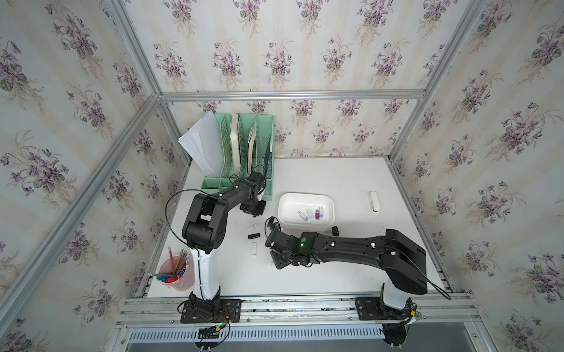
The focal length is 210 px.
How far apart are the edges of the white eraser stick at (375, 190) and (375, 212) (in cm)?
11.1
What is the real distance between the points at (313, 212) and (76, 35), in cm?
99.4
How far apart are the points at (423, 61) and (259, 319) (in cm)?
118.5
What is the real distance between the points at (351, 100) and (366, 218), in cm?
56.6
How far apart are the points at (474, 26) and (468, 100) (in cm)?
25.3
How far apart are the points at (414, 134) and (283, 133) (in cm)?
67.7
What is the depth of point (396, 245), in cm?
50.1
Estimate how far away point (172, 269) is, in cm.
76.6
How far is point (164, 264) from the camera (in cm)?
75.4
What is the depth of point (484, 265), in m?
0.730
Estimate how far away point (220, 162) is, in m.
1.083
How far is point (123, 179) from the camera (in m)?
0.780
